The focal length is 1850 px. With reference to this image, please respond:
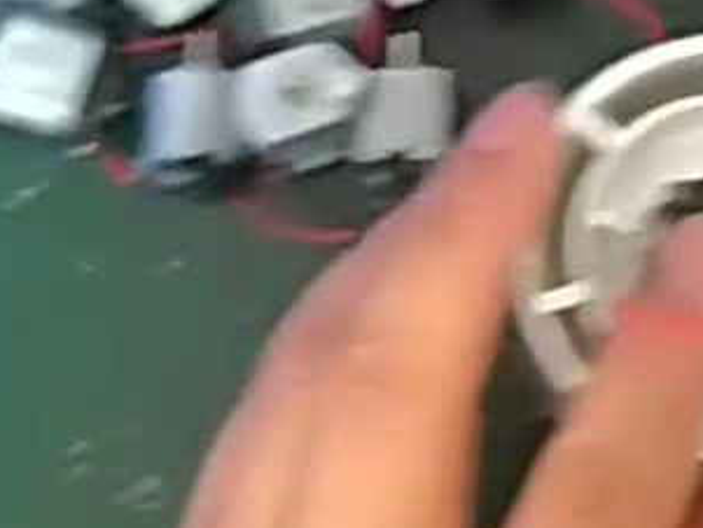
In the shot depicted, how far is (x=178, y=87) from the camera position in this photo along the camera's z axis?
1.063 feet

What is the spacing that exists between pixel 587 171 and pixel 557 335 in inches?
0.86

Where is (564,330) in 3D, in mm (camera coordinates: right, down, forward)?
(28, 9, 239)

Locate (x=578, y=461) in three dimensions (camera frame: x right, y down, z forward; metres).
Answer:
(0.027, 0.024, 0.223)

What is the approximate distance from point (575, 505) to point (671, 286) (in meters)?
0.030

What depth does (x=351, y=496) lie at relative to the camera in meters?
0.226

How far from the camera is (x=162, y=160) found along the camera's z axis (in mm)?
320

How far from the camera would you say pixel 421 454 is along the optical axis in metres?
0.225

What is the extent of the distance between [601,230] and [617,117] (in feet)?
0.049

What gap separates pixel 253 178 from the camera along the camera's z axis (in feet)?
1.088

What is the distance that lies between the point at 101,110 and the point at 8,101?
1.6 centimetres

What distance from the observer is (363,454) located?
22.6 cm

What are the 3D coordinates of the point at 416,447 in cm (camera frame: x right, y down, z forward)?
(0.8, 2.2, 22.5)

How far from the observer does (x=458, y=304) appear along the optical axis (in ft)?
0.743

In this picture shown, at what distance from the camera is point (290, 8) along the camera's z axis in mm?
319

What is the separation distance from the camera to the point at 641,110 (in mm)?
239
